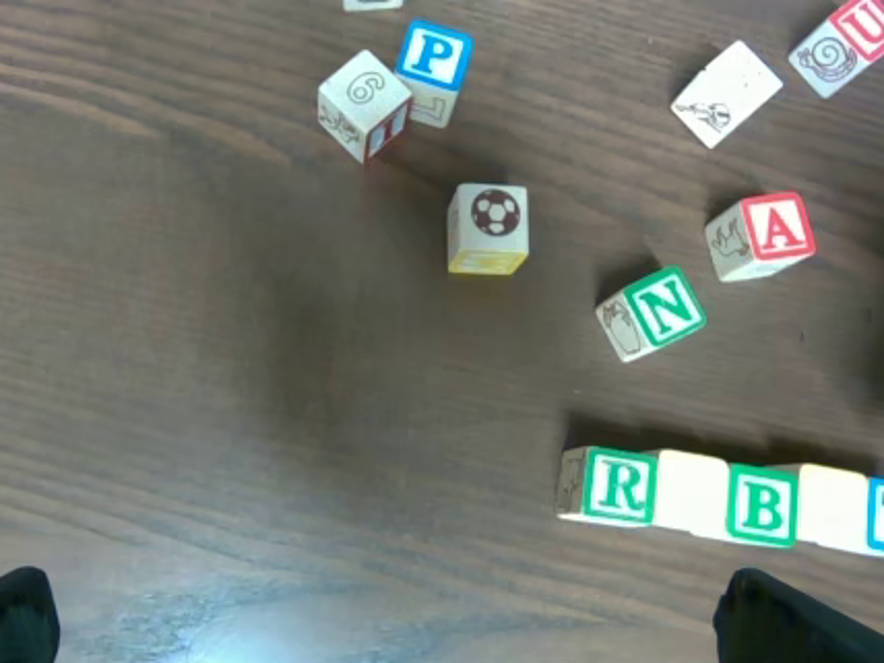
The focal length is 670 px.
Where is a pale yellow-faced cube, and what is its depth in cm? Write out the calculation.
Location: (488, 207)
Edges: (488, 184), (488, 273)
Size in pixels = 273 - 184 = 89 px
Real size ~ 3.8 cm
Distance = focal length * real size / size in pixels = 670 * 3.8 / 89 = 28.6 cm
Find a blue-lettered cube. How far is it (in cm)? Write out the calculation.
Location: (438, 48)
Edges: (397, 63), (462, 84)
Size in pixels = sqrt((462 - 397)**2 + (84 - 63)**2) = 68 px
Real size ~ 3.0 cm
Distance = focal length * real size / size in pixels = 670 * 3.0 / 68 = 29.6 cm
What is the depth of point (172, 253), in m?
0.30
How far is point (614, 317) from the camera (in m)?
0.30
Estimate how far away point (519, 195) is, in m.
0.29
